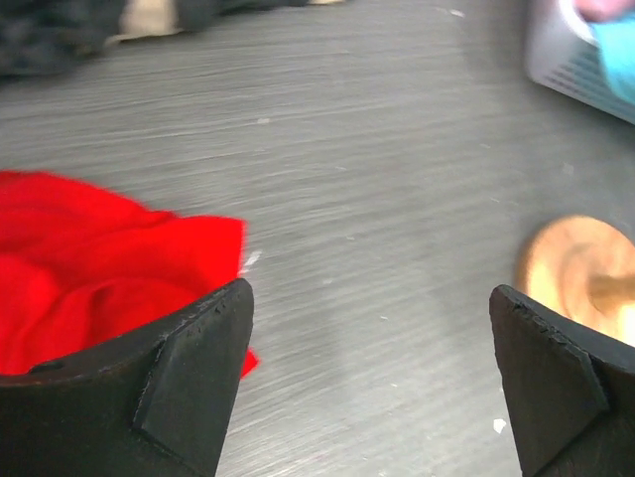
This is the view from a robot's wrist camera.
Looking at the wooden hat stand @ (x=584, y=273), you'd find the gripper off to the left in this shot.
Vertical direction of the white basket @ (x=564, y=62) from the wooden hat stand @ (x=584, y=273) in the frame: up
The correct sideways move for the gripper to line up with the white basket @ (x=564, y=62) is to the right.
